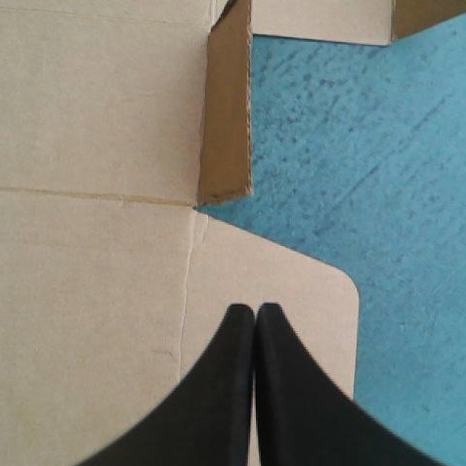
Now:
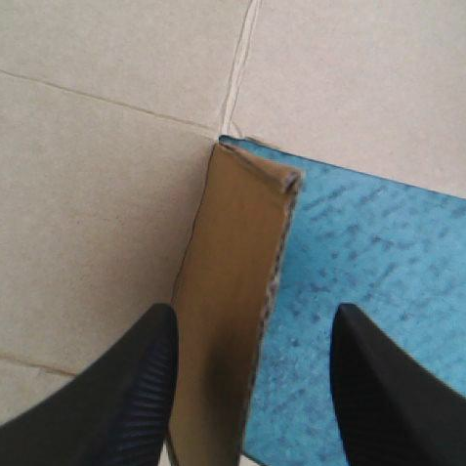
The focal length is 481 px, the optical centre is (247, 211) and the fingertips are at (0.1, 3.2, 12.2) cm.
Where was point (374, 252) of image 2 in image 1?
[324, 90]
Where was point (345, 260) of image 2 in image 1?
[306, 99]
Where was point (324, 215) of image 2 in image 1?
[287, 71]
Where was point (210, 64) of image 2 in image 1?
out of view
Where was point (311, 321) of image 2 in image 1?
[292, 143]
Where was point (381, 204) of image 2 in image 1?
[321, 58]
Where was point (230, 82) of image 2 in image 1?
out of view
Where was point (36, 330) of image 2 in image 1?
[117, 175]
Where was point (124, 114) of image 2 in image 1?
[150, 26]
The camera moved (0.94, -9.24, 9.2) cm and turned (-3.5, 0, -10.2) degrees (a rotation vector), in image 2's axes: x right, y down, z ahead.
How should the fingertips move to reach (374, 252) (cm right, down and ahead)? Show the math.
Match in image 1: (324, 90)
Lens distortion: small
With the camera's turn undone = (324, 90) rotated by (3.5, 0, 10.2) degrees = (348, 74)
Disparity in y = 74 - 252 = -178 px
Pixels from centre = 74 - 211 = -137 px
Depth = (focal length · move down - pixels from centre · move ahead) / disparity = (481 · (-9.24) - (-137) · 9.2) / (-178) = (-4444.44 - (-1260.4)) / (-178) = -3184.04 / (-178) = 17.9 cm
Right of the camera = (x - centre x) · depth / focal length = (374 - 247) · 17.9 / 481 = 4.7 cm
Down from the camera = (y - centre y) · depth / focal length = (252 - 211) · 17.9 / 481 = 1.5 cm
From the fingertips = (right, down, depth) - fingertips = (4.7, 1.5, 17.9) - (0.1, 3.2, 12.2) = (4.6, -1.7, 5.7) cm
Between the fingers? no
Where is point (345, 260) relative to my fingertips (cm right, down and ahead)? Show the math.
Match in image 1: (306, 99)
Lens distortion: small
With the camera's turn undone = (306, 99) rotated by (3.5, 0, 10.2) degrees = (329, 80)
Disparity in y = 80 - 260 = -180 px
Pixels from centre = 80 - 211 = -131 px
Depth = (focal length · move down - pixels from centre · move ahead) / disparity = (481 · (-9.24) - (-131) · 9.2) / (-180) = (-4444.44 - (-1205.2)) / (-180) = -3239.24 / (-180) = 18.0 cm
Right of the camera = (x - centre x) · depth / focal length = (345 - 247) · 18.0 / 481 = 3.7 cm
Down from the camera = (y - centre y) · depth / focal length = (260 - 211) · 18.0 / 481 = 1.8 cm
From the fingertips = (right, down, depth) - fingertips = (3.7, 1.8, 18.0) - (0.1, 3.2, 12.2) = (3.6, -1.4, 5.8) cm
Between the fingers? no
